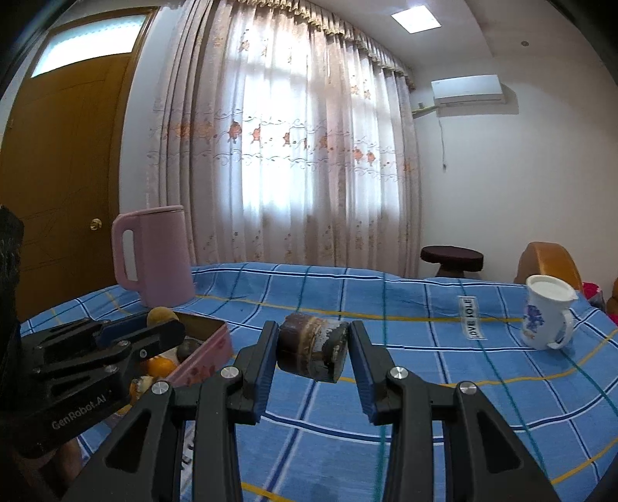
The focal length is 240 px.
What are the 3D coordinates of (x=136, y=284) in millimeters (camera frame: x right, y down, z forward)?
(-384, 41, 414)

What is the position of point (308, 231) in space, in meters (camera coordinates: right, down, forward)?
(-0.019, -0.221, 1.510)

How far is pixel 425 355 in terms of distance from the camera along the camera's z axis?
0.899 ft

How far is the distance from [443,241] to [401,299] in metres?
2.23

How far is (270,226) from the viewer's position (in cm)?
133.7

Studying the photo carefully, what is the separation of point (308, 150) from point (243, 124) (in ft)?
1.54

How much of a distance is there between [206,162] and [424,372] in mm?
1158

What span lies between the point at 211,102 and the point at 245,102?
7.84 inches

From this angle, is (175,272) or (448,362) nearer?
(448,362)

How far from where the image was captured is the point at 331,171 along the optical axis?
1.44 meters

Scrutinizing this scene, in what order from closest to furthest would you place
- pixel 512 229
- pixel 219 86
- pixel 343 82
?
pixel 219 86
pixel 343 82
pixel 512 229

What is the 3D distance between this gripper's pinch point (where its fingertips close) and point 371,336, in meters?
0.23

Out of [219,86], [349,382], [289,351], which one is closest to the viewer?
[289,351]

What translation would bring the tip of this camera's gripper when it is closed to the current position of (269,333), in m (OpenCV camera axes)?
(-0.021, -0.005, -0.023)

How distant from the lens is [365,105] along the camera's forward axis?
1.61 meters

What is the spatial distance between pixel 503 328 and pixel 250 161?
1250mm

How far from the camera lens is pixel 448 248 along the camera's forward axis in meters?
1.98

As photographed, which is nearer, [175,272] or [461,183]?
[175,272]

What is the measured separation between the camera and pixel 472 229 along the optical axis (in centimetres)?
196.9

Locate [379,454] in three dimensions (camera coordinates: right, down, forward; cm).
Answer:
(5.6, 15.6, 14.4)

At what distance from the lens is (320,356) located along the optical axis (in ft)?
0.34

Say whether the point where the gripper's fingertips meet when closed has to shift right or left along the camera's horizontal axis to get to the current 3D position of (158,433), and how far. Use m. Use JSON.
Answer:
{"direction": "left", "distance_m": 0.044}

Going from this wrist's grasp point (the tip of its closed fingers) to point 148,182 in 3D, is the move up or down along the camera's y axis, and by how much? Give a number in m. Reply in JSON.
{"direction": "up", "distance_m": 0.397}

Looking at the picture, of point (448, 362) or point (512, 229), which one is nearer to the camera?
point (448, 362)

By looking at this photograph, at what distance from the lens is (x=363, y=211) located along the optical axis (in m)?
1.76

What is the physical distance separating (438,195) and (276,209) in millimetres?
1814

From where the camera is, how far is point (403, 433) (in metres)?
0.05
